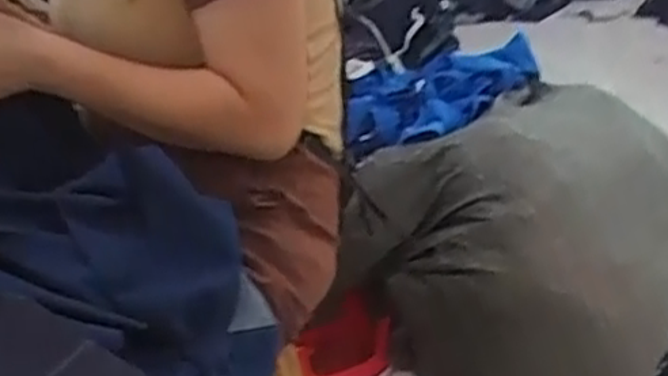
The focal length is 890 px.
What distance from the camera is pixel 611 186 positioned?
1505mm

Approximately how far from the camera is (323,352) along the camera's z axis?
1857 millimetres

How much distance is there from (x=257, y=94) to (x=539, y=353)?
850 mm

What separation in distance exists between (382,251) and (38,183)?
81.3 centimetres

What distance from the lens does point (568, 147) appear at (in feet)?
4.955

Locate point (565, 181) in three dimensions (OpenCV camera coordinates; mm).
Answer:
(382, -11, 1467)

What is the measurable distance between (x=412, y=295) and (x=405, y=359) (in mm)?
425

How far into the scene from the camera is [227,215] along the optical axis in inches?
30.30

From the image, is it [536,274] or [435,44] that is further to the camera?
[435,44]

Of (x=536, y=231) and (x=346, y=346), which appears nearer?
(x=536, y=231)

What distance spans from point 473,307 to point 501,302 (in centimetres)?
4.8

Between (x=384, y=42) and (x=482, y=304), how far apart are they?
2.507 ft

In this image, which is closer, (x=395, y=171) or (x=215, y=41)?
(x=215, y=41)

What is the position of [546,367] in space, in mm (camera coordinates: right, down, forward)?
(366, 309, 1525)

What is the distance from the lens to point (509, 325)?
4.896 feet

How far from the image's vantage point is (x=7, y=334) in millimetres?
546

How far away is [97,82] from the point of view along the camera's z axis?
822mm

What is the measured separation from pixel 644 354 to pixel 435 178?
47.8 cm

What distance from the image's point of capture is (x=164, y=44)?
1012 millimetres

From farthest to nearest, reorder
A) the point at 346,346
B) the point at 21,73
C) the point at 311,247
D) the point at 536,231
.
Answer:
the point at 346,346 > the point at 536,231 > the point at 311,247 > the point at 21,73

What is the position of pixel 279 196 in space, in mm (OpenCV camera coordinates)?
(-58, 9, 949)

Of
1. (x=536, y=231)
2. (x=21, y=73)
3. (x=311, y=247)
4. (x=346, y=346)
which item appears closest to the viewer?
(x=21, y=73)

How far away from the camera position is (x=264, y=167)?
89.7 cm
